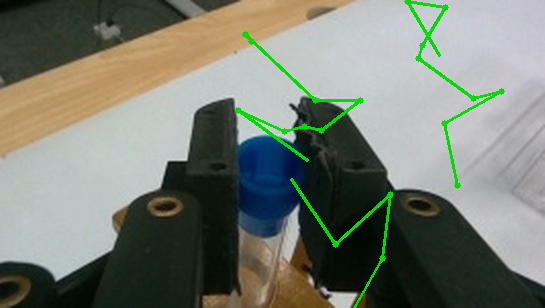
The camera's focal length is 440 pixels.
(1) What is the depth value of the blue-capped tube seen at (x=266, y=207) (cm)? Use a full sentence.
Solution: The photo places the blue-capped tube seen at (x=266, y=207) at a depth of 9.0 cm.
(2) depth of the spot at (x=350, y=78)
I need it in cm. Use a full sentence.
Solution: In camera coordinates, the spot at (x=350, y=78) has a depth of 37.1 cm.
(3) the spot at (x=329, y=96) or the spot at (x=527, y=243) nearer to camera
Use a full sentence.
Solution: Of the spot at (x=527, y=243) and the spot at (x=329, y=96), the one nearer the lens is the spot at (x=527, y=243).
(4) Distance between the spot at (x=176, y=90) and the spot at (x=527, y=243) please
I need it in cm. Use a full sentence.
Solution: The straight-line distance between the spot at (x=176, y=90) and the spot at (x=527, y=243) is 24.8 cm.
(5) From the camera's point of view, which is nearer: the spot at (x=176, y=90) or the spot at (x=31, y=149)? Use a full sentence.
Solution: Of the spot at (x=176, y=90) and the spot at (x=31, y=149), the shallower in depth is the spot at (x=31, y=149).
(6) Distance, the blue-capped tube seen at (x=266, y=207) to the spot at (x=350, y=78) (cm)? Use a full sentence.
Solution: The vector from the blue-capped tube seen at (x=266, y=207) to the spot at (x=350, y=78) has a length of 29.8 cm.
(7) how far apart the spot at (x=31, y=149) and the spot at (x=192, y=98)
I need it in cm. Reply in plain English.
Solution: Straight-line distance, the spot at (x=31, y=149) to the spot at (x=192, y=98): 11.8 cm.
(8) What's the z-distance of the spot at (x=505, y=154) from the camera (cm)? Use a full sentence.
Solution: The scene depth at the spot at (x=505, y=154) is 32.9 cm.
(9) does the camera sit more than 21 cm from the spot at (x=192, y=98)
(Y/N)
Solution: Y
